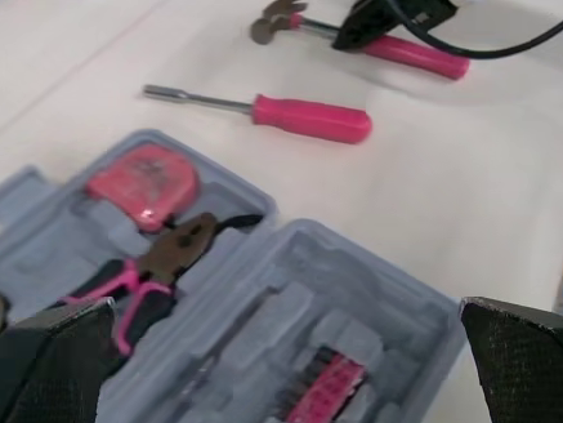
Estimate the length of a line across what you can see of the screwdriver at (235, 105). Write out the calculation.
True span: about 17.7 cm
Edges: (143, 89), (370, 129)
Span in pixels = sqrt((370 - 143)^2 + (129 - 89)^2) = 230 px
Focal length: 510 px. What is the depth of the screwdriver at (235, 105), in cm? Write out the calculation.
Depth = focal length * true span / span in pixels = 510 * 17.7 / 230 = 39.2 cm
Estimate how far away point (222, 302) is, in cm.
27.9
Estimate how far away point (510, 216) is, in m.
0.350
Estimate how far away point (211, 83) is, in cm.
41.1
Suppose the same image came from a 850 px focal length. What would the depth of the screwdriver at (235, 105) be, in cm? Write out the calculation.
Depth = focal length * true span / span in pixels = 850 * 17.7 / 230 = 65.4 cm
